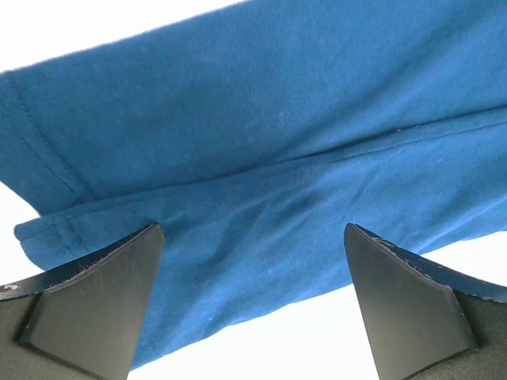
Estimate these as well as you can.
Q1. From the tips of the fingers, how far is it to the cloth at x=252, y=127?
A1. 2.0 in

